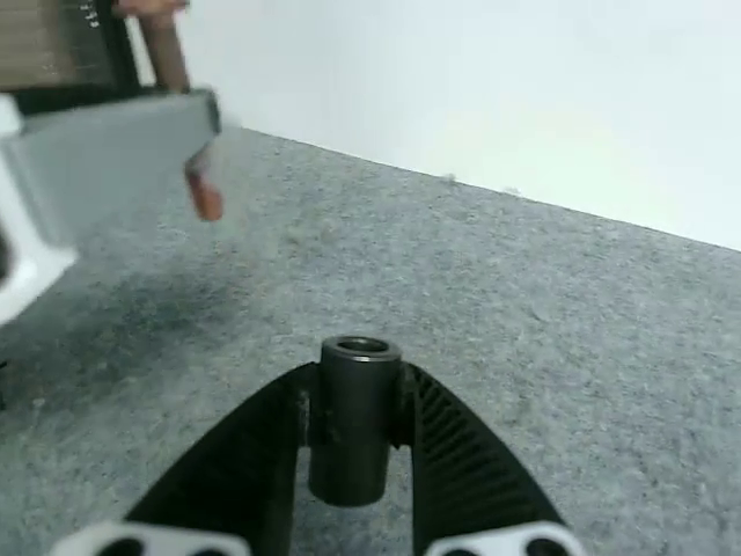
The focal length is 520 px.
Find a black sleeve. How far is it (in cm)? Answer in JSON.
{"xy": [353, 418], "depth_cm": 12.0}
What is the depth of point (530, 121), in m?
0.441
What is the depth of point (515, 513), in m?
0.082
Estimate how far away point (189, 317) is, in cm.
32.5
